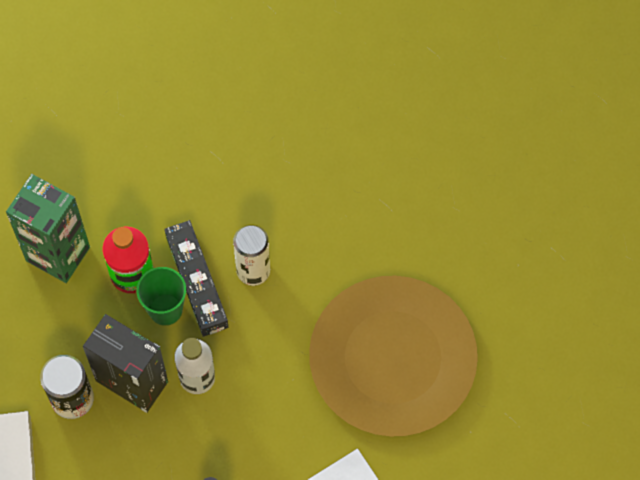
depth of the bottle at <195, 366>

~2.73m

How far away does the can at <67, 386> sit from the point where this was shot?

~2.72m

Depth reading at the box at <196, 278>?

~2.87m

